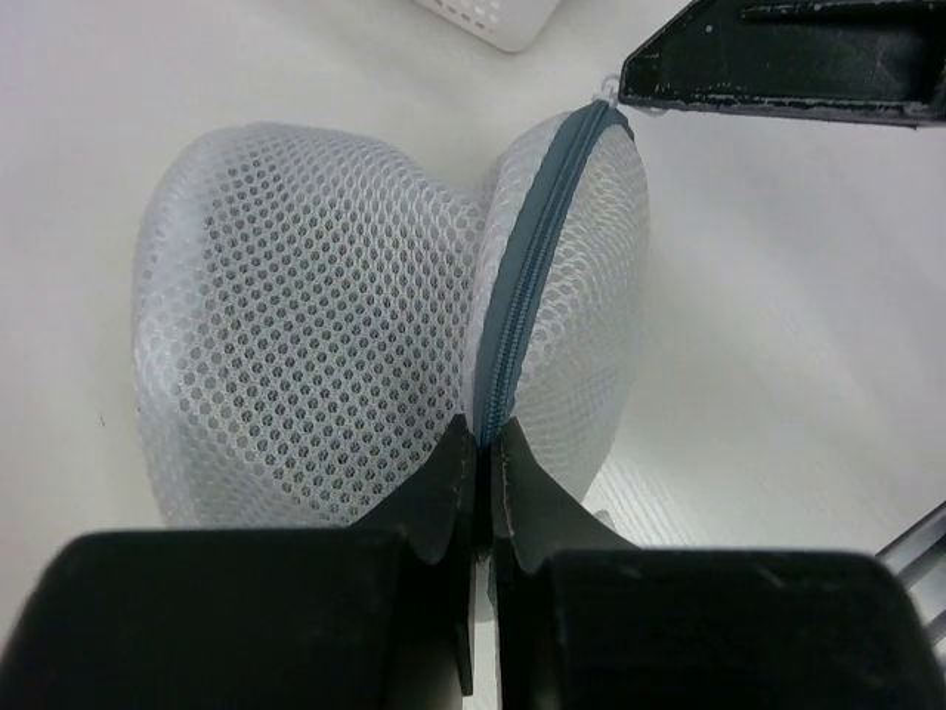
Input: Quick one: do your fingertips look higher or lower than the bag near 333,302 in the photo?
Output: lower
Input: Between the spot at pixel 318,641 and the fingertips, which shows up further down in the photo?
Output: the spot at pixel 318,641
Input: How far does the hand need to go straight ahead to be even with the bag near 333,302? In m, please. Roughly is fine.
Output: 0.05 m
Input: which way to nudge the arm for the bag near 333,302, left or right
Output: left
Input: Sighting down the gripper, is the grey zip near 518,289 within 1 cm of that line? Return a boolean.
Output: false
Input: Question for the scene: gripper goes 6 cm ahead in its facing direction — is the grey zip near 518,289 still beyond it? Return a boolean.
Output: false
